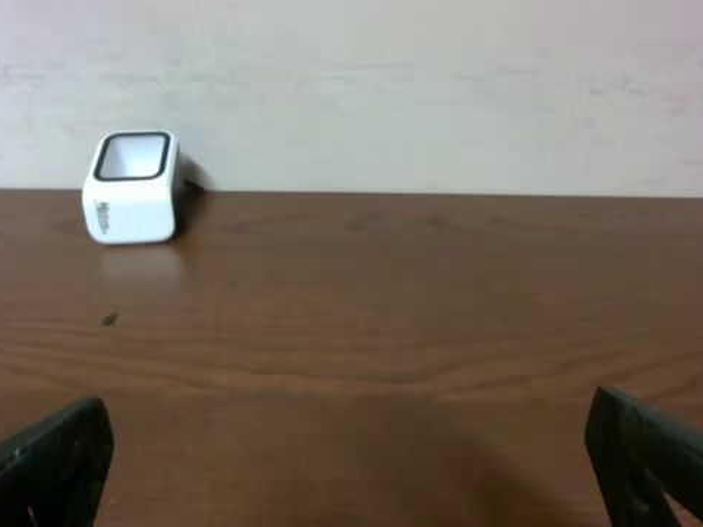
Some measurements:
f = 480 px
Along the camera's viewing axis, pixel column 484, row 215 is 21.9 inches out.
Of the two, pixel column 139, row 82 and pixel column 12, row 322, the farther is pixel column 139, row 82.
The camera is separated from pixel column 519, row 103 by 22.0 inches.
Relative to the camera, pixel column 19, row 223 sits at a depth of 20.8 inches.
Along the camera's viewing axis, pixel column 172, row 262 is 18.2 inches out.
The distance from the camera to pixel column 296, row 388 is 12.7 inches.
